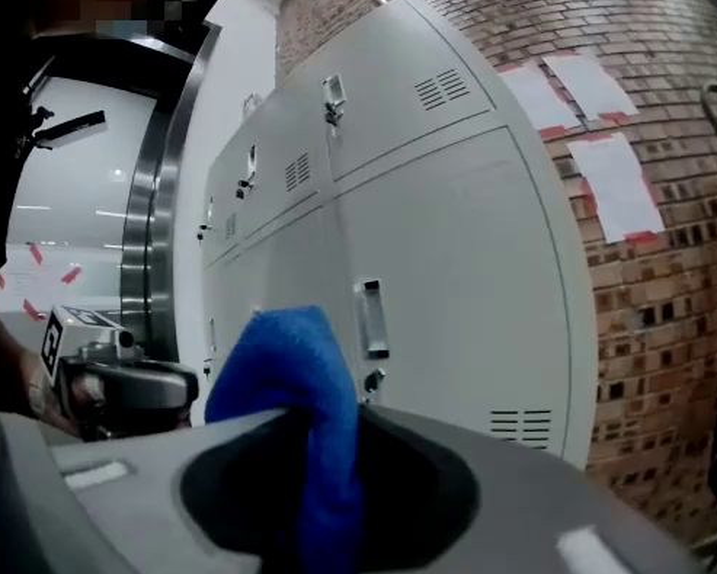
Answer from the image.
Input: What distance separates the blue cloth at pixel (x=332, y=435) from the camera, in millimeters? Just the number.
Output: 83
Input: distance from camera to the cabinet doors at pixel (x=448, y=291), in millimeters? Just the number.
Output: 248
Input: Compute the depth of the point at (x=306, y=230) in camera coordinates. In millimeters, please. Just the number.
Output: 379
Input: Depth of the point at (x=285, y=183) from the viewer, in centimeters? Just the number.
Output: 42.1
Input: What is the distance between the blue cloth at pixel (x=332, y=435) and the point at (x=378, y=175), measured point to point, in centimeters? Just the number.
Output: 31.9
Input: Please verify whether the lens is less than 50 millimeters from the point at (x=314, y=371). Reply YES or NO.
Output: NO.
